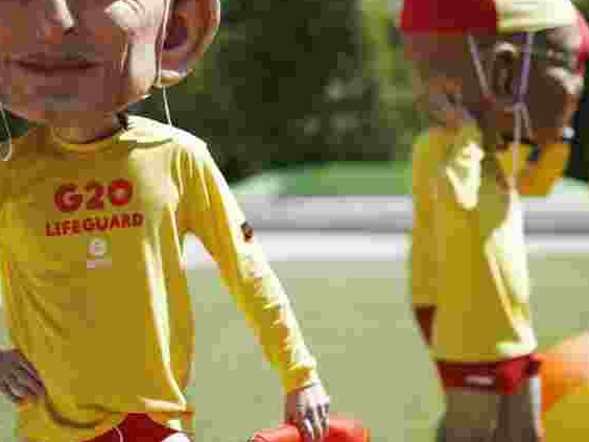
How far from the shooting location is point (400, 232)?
16.2m

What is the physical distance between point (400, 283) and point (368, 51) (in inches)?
417

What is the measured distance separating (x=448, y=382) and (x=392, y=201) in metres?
13.7

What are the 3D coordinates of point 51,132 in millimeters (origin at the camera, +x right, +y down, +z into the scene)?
(-655, -241, 2766)

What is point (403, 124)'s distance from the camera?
2084 cm

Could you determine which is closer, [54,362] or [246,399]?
[54,362]

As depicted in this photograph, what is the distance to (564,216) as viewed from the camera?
603 inches

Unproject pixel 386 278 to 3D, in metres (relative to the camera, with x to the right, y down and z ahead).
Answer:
(1.02, 0.63, 11.20)

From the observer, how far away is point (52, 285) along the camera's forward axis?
2.64 meters

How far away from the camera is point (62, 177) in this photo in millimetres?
2684

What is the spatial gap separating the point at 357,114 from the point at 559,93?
17381 millimetres

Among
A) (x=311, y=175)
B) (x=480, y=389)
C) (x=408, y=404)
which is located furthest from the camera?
(x=311, y=175)

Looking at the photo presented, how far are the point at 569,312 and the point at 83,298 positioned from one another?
686 centimetres

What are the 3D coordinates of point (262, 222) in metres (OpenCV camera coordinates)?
(-0.53, 0.01, 16.89)

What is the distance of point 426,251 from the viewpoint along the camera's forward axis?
3.94m

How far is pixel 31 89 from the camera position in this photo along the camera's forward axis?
8.36 feet

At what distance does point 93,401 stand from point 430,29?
6.02 feet

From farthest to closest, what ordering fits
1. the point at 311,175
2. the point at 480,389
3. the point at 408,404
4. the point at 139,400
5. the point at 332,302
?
the point at 311,175, the point at 332,302, the point at 408,404, the point at 480,389, the point at 139,400

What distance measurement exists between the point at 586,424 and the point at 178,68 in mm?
1516

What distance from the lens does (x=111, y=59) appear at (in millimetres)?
2568

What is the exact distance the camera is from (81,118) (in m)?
2.61

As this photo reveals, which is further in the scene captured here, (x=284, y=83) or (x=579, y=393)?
(x=284, y=83)

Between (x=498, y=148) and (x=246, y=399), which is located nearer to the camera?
(x=498, y=148)
